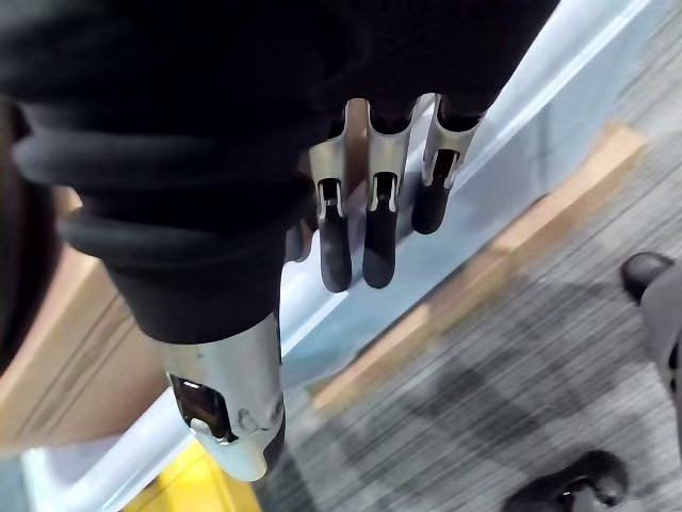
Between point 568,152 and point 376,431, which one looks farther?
point 376,431

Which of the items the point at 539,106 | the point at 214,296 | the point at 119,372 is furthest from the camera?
the point at 119,372

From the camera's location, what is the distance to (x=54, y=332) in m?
0.138

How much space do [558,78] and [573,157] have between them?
0.147 m

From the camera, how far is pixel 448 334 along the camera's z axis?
0.569m

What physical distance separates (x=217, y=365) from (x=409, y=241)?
0.109 meters

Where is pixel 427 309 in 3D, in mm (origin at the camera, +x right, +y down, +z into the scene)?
(122, 54, 410)

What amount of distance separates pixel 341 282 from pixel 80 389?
0.514 ft

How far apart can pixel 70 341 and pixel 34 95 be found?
14.8 centimetres

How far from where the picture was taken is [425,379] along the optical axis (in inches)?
22.87

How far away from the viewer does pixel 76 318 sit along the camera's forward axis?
0.457ft

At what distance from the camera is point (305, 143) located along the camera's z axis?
55 millimetres

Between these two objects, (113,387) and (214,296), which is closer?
(214,296)

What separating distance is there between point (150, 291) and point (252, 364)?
1.00 inches

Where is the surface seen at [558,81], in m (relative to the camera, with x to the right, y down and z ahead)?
(0.089, -0.072, 0.125)

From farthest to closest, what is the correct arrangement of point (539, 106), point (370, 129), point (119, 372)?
point (119, 372)
point (539, 106)
point (370, 129)

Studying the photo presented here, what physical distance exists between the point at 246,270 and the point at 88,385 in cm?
17.5

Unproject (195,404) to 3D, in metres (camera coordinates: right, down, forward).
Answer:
(-0.029, 0.030, 0.070)

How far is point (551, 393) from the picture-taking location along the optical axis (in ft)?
1.584

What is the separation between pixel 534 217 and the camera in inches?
14.60

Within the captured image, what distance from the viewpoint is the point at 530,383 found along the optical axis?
49.8 centimetres

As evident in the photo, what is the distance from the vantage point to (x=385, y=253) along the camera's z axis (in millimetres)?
124

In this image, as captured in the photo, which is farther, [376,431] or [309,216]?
[376,431]
